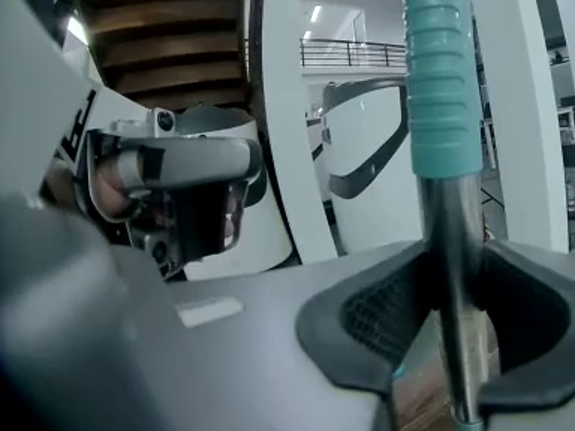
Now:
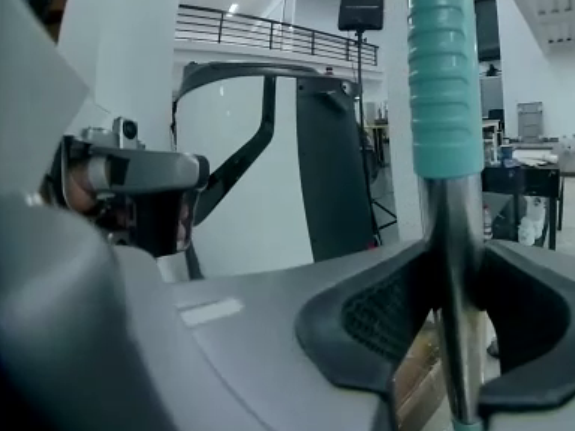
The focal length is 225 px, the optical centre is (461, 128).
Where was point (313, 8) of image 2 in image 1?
[381, 24]
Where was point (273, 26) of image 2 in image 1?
[348, 45]
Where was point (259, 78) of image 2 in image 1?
[395, 89]
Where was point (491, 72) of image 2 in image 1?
[558, 60]
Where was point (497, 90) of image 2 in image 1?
[567, 77]
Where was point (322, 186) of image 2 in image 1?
hidden
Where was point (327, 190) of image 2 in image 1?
hidden
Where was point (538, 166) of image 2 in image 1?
out of view
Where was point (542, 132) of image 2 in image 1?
out of view
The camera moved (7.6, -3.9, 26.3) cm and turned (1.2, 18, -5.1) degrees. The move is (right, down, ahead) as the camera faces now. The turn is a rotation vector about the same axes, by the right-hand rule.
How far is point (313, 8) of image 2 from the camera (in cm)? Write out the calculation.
Match in image 1: (381, 24)
Lens distortion: too large to triangulate
Estimated depth ≈ 559.9 cm
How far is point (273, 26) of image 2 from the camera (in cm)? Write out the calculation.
Match in image 1: (348, 45)
Lens distortion: too large to triangulate
Estimated depth ≈ 502.8 cm
